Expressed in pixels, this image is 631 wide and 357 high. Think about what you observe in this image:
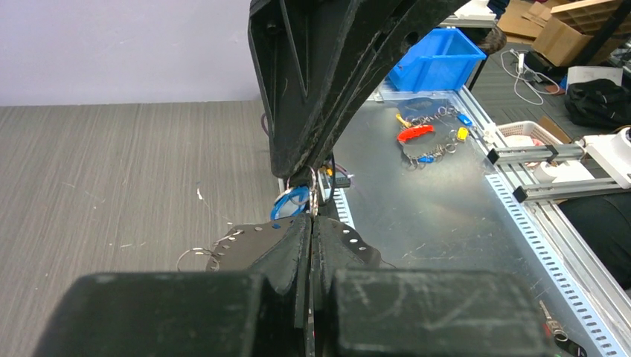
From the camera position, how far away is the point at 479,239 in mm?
613

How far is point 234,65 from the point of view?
0.764 metres

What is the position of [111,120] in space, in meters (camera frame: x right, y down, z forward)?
(-0.456, -0.134, 0.712)

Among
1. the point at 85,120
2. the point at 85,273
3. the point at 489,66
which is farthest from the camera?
the point at 489,66

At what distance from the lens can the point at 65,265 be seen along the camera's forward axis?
498mm

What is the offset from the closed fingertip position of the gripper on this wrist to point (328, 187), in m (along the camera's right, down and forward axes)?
(0.029, -0.003, 0.502)

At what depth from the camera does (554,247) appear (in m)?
0.624

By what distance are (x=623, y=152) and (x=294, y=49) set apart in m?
0.965

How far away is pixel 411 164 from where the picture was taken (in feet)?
2.365

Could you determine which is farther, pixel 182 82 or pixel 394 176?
pixel 182 82

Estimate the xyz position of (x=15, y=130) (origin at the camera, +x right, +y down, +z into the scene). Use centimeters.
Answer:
(-62.2, -10.4, 66.1)

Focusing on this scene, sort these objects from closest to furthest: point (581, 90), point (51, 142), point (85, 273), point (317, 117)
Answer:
point (317, 117)
point (85, 273)
point (51, 142)
point (581, 90)

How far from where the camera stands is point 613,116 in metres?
2.322

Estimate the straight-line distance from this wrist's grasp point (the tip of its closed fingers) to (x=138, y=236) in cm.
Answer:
50.0

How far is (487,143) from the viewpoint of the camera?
793 mm

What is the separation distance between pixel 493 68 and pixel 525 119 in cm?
71.9

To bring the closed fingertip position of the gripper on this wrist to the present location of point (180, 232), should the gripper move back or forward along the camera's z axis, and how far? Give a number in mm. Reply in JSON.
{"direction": "forward", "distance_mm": 408}

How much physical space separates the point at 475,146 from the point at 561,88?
8.802 feet

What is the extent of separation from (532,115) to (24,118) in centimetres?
288.2

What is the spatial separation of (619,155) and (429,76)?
1.587 ft

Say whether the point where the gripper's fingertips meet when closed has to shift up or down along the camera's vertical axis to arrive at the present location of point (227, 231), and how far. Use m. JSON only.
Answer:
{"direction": "down", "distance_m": 0.073}

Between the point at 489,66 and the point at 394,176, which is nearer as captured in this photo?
the point at 394,176

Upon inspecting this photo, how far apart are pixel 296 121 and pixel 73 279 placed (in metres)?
0.533

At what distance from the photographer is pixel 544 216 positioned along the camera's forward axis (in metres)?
0.672

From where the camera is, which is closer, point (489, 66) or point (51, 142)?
point (51, 142)

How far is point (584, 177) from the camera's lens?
758 mm

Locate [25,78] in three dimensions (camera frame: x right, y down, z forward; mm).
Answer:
(-628, -222, 690)
